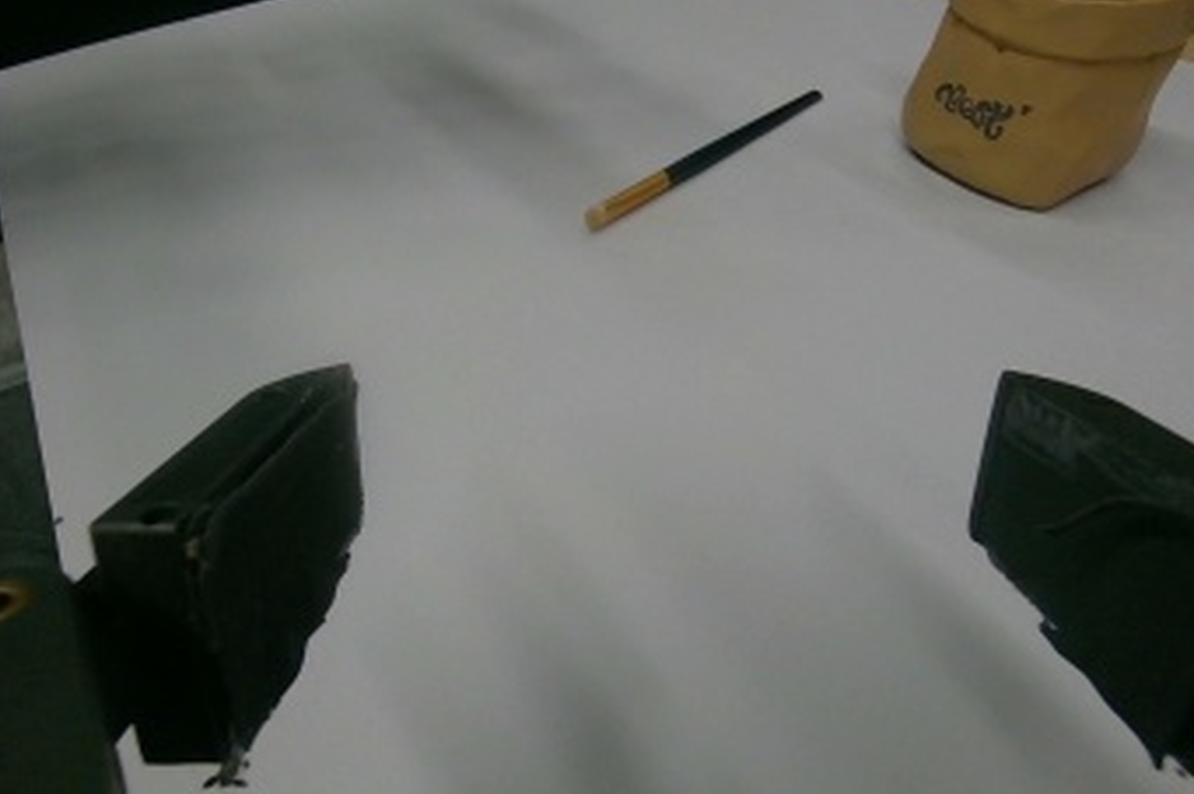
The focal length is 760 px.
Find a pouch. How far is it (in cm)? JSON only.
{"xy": [1055, 85], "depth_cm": 25.5}
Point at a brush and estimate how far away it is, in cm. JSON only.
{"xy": [709, 162], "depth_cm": 32.5}
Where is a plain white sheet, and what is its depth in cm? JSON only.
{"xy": [551, 480], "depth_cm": 21.4}
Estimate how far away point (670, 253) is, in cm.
28.5
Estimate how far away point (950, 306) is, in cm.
25.3
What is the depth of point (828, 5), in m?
0.448
